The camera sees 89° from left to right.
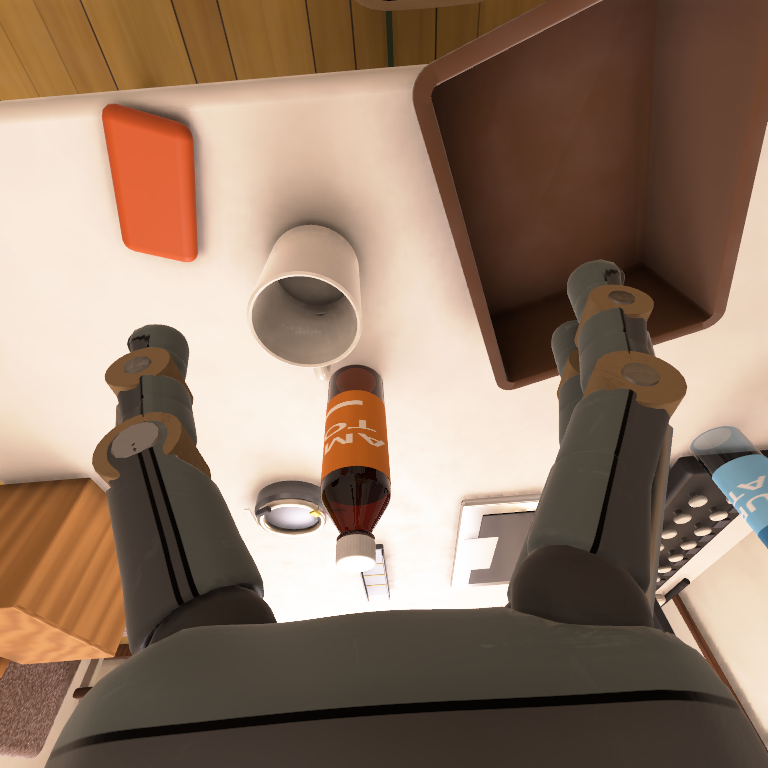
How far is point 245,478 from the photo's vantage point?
21.38 inches

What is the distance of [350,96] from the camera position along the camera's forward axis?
10.23 inches

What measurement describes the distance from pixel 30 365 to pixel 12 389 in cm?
4.9

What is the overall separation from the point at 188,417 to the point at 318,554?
698 mm

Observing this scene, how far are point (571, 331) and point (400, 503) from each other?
1.755 feet

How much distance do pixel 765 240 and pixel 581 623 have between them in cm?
46.5

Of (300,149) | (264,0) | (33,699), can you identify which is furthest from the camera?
(33,699)

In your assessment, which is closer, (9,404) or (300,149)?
(300,149)

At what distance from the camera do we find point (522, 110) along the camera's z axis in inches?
10.47

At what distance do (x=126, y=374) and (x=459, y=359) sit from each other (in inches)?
13.98

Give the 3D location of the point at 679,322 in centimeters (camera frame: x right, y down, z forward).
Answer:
(22.6, -4.7, 29.6)

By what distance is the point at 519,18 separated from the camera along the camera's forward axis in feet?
0.564

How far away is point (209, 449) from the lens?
497 millimetres

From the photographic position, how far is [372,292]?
0.359m

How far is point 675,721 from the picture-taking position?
3.2 cm

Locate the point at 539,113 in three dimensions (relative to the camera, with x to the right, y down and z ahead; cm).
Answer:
(10.8, -18.7, 26.8)

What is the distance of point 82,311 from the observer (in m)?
0.356

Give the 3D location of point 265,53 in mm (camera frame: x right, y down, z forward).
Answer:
(-245, -683, 800)

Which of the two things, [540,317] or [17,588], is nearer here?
[540,317]

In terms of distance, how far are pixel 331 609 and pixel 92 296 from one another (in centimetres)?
83.8

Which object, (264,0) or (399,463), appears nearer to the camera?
(399,463)

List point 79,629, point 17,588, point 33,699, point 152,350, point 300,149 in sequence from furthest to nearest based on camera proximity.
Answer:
point 33,699
point 79,629
point 17,588
point 300,149
point 152,350

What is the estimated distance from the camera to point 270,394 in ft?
1.438
